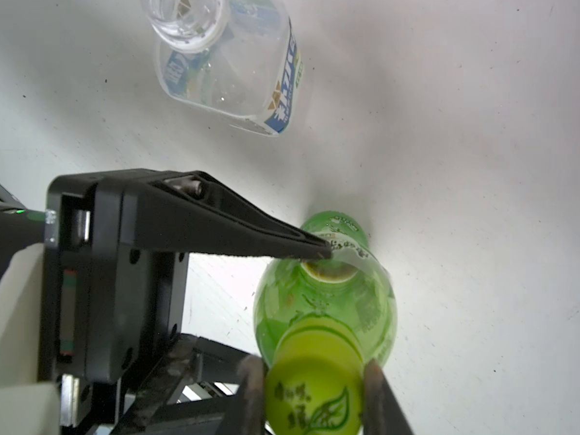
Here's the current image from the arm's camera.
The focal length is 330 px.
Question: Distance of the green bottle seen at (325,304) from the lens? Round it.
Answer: Estimated at 13 centimetres.

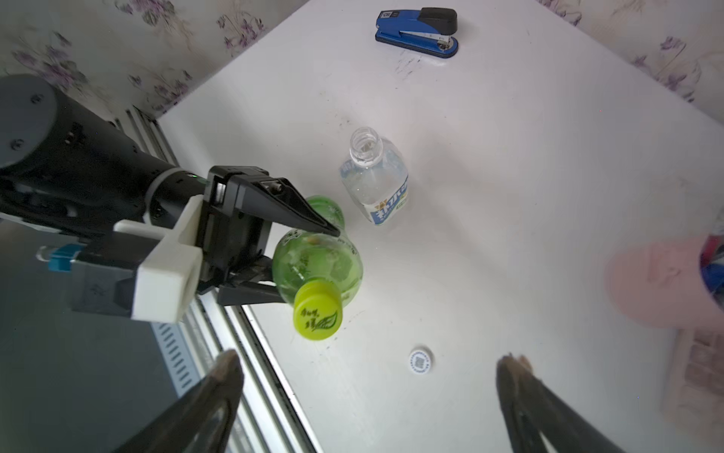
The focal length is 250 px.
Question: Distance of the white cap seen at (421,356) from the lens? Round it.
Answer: Estimated at 35 centimetres.

